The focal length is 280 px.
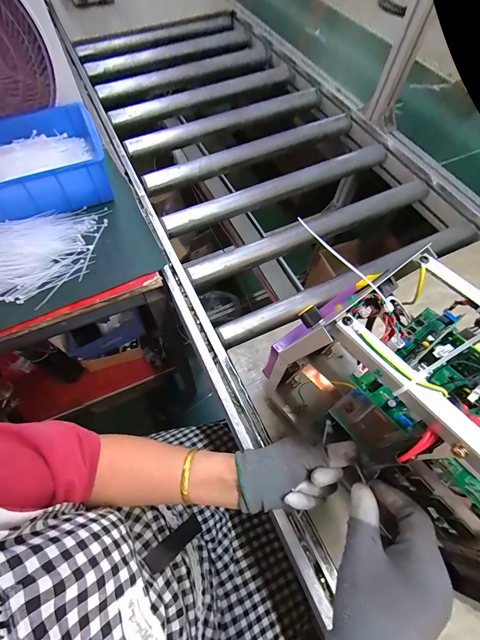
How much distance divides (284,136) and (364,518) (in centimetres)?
83.3

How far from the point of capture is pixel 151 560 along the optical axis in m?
0.295

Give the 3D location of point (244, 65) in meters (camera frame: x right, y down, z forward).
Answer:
(0.009, -0.839, 1.017)

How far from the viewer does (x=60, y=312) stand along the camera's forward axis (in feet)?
1.476

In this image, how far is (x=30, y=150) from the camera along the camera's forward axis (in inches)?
21.21

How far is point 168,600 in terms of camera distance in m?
0.291

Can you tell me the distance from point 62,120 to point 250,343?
575 millimetres

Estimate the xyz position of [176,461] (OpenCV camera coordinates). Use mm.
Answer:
(-79, 175, 327)

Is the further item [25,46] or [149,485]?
[25,46]

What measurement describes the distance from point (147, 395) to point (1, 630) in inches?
36.88

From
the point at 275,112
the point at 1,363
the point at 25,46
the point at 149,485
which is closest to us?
the point at 149,485

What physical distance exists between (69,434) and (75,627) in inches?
6.59

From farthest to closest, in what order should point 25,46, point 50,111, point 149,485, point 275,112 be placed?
point 275,112
point 50,111
point 25,46
point 149,485

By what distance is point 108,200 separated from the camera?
571mm

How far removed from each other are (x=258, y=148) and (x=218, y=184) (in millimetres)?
129

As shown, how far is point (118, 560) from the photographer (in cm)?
22.7

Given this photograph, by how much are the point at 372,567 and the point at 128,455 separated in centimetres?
26.2

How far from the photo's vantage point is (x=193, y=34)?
1.122 metres

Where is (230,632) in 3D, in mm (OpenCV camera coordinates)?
(-15, 468, 383)

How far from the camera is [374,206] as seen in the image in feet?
2.218

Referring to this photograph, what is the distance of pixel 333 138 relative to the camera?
2.770 ft

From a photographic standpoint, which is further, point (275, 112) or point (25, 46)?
point (275, 112)

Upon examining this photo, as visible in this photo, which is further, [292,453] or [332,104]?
[332,104]
